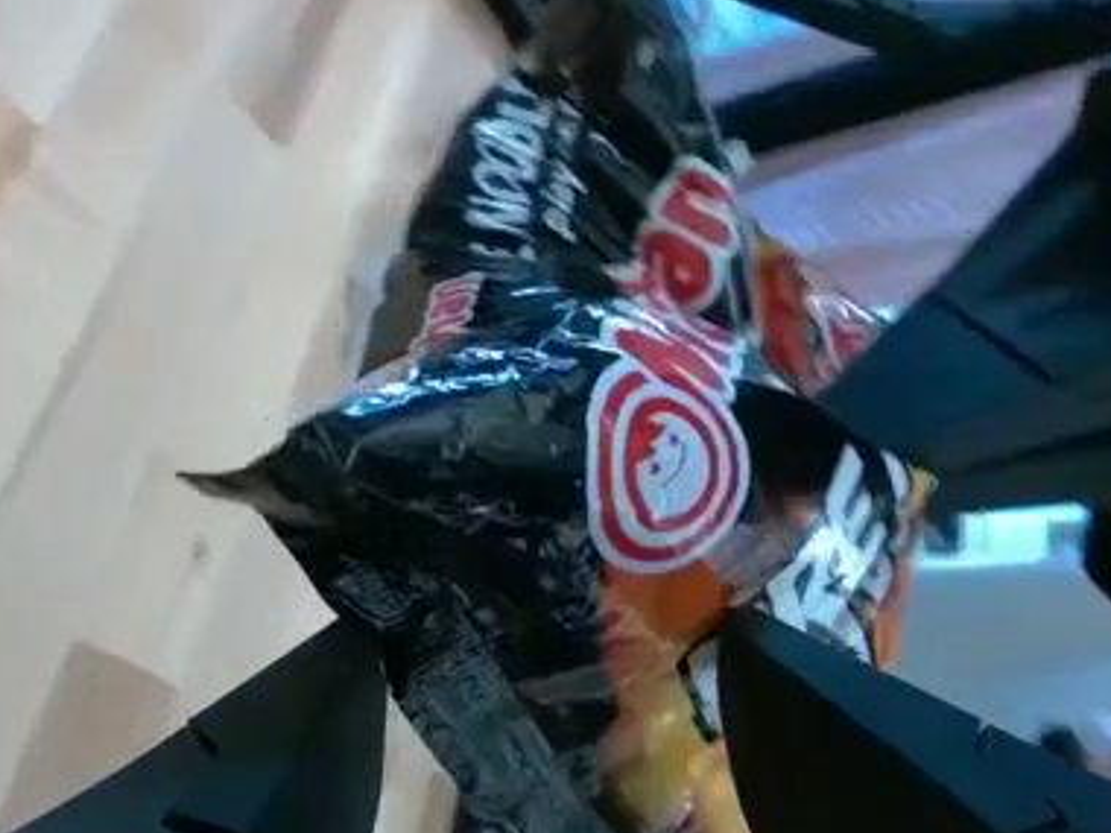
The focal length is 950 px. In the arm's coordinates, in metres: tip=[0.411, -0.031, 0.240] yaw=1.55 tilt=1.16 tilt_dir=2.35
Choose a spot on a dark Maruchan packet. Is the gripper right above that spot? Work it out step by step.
Dark Maruchan packet: pixel (577, 483)
Spot straight below the gripper: (551, 653)
Offset right in the picture ≈ -0.015 m (measured parallel to the ground, though from here the point appears right of the landing spot)
Offset up in the picture ≈ 0.014 m
Picture right, in the arm's axes = (cos(yaw), sin(yaw)) = (cos(1.55), sin(1.55)) = (0.021, 1.000)
Picture up, in the arm's axes = (-sin(yaw), cos(yaw)) = (-1.000, 0.021)
Move = offset right × picture right + offset up × picture up = -0.015 × (0.021, 1.000) + 0.014 × (-1.000, 0.021) = (-0.014, -0.015) m
Goal = tip + move = (0.411, -0.031) + (-0.014, -0.015) = (0.397, -0.046) m
Distance to move = √((-0.014)² + (-0.015)²) = 0.021 m
Lined up (within 0.02 m)? 0.021 ≥ 0.02, so no
